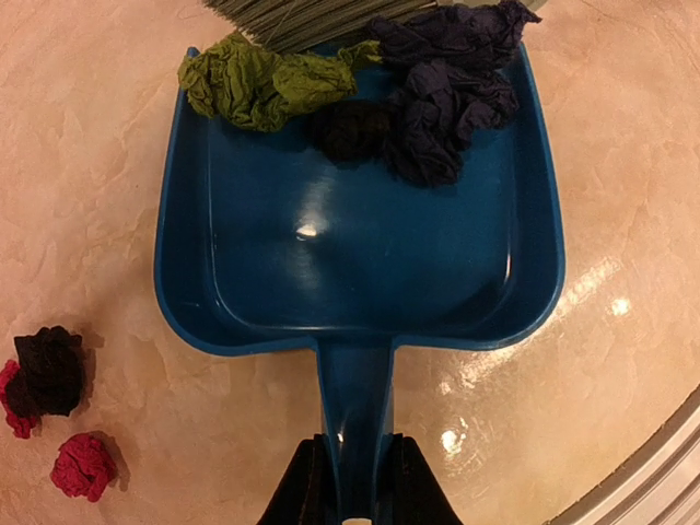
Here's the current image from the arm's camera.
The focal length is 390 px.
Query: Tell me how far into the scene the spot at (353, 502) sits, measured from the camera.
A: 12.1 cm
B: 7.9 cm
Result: B: 7.9 cm
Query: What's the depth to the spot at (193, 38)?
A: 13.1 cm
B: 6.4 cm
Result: A: 13.1 cm
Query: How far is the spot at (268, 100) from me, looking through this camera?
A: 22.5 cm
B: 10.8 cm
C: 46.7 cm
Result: B: 10.8 cm
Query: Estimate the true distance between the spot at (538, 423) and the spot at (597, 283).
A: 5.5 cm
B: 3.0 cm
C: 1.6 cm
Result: A: 5.5 cm
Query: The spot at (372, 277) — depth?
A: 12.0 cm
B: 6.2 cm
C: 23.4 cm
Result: A: 12.0 cm
